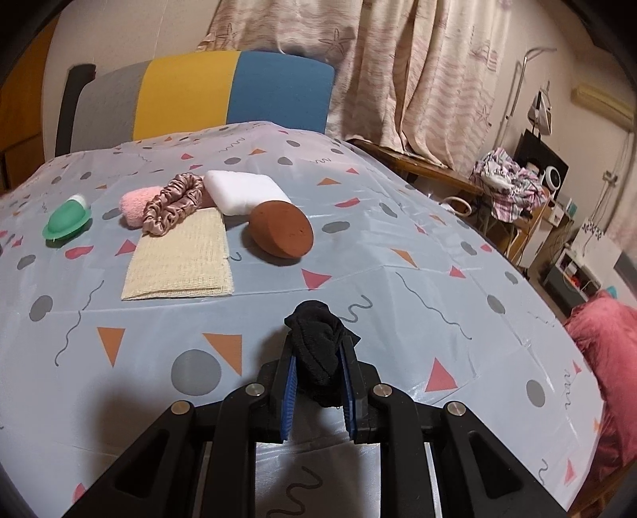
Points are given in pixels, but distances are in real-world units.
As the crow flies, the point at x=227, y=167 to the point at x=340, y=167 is 20.7 cm.
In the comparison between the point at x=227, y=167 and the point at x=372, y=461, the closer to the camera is the point at x=372, y=461.
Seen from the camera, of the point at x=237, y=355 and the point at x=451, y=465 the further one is the point at x=237, y=355.
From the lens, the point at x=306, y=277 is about 20.3 cm away.
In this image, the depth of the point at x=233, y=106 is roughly 68.1 cm.
